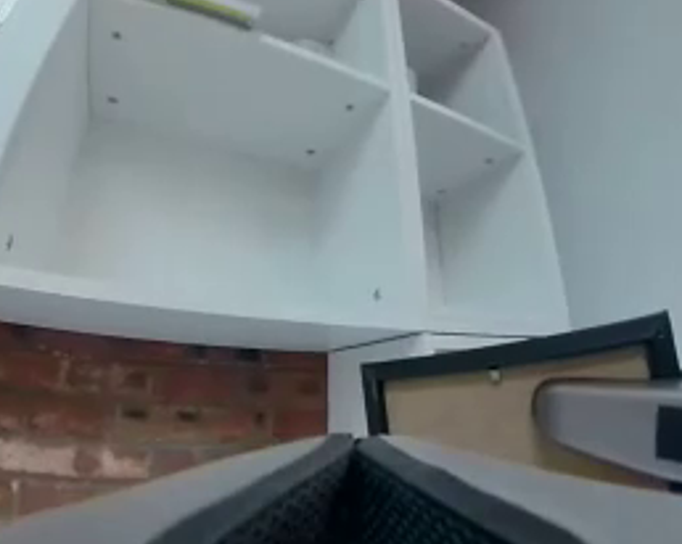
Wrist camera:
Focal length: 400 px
Q1. distance camera the spot at pixel (178, 238)
(A) 2043 mm
(B) 557 mm
(C) 1067 mm
A1. B

Q2. Tell me if the spot at pixel (191, 315) is beyond 210 mm from the camera.
(A) Yes
(B) No
A2. A

Q3. If you measured straight from the spot at pixel (641, 30) to the spot at pixel (641, 384) with a ruler, what would you get?
(A) 2214 mm
(B) 244 mm
(C) 510 mm
(D) 1062 mm
A3. D

Q4. Please determine whether the spot at pixel (104, 22) is closer to the camera than the spot at pixel (434, 518).
(A) Yes
(B) No
A4. B

Q5. dist the spot at pixel (104, 22) to the spot at pixel (178, 238)?
(A) 302 mm
(B) 450 mm
A5. A

Q6. Which is the more distant of the spot at pixel (146, 30) and the spot at pixel (641, 30)?
(A) the spot at pixel (146, 30)
(B) the spot at pixel (641, 30)
A6. B

Q7. Depth reading at the spot at pixel (641, 384)?
(A) 128 mm
(B) 39 mm
(C) 21 mm
(D) 70 mm
A7. A

